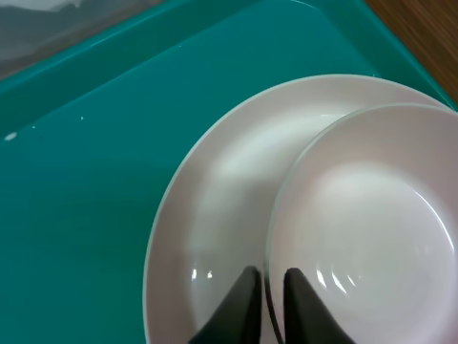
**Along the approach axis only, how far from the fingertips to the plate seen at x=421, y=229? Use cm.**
4.4

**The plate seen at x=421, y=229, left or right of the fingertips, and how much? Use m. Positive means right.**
0.067

